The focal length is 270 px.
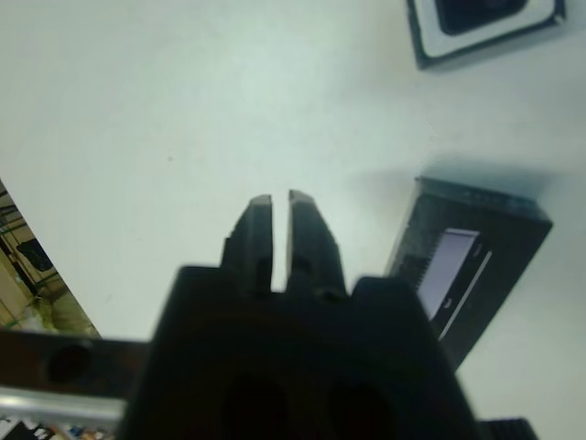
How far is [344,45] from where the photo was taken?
13.8 cm

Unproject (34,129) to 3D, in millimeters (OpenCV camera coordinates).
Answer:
(-274, -104, 300)

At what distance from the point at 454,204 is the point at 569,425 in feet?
0.635

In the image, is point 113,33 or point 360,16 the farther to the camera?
point 113,33

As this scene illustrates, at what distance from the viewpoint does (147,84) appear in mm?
209

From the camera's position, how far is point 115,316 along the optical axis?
43.9 centimetres

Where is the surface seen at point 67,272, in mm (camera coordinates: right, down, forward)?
(-348, 85, 446)

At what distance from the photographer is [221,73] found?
17.7cm

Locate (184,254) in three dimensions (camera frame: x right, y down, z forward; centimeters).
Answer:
(-9.7, 3.4, 28.3)

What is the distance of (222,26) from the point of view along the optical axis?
163 millimetres

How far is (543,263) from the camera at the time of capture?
137 millimetres

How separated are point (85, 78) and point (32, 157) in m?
0.174

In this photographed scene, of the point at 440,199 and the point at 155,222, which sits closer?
the point at 440,199

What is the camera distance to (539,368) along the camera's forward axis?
0.159 meters

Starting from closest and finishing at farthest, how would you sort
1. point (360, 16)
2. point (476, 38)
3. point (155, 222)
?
1. point (476, 38)
2. point (360, 16)
3. point (155, 222)

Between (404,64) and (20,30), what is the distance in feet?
1.118

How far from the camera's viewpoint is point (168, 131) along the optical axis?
0.721ft

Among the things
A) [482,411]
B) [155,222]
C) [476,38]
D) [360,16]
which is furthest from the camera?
[155,222]

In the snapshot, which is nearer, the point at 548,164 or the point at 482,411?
the point at 548,164

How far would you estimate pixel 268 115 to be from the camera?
0.174m

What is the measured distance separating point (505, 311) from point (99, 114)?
344 millimetres

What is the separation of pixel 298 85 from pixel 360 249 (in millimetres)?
111

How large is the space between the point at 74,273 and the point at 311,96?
0.471 meters
